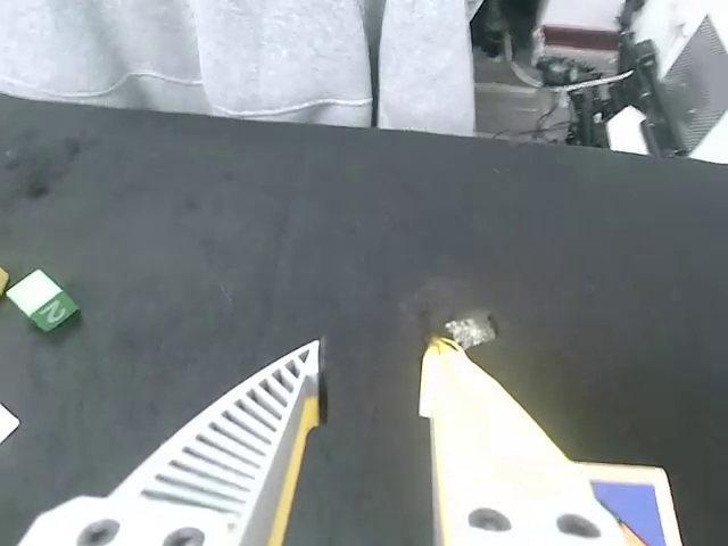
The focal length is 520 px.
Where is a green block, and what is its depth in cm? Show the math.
Pixel: (36, 295)
Edge pixels: (22, 280), (63, 321)
Size in pixels = √((63 - 22)² + (321 - 280)²) = 58 px
True size ≈ 4.3 cm
Distance = focal length · true size / size in pixels = 520 · 4.3 / 58 = 38.6 cm
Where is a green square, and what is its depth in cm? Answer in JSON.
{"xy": [57, 309], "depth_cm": 40.0}
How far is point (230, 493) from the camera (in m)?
0.08
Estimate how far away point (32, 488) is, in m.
0.34
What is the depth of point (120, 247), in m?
0.44
